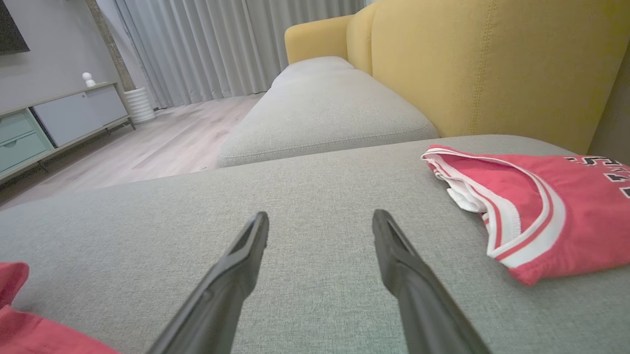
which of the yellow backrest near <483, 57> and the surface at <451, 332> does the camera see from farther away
yellow backrest near <483, 57>
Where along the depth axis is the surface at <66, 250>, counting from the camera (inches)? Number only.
10.9
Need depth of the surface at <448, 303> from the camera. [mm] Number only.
63
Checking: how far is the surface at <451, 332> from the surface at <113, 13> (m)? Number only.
4.318
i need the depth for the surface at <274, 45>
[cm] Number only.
335.2
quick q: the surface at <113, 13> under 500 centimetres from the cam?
Yes
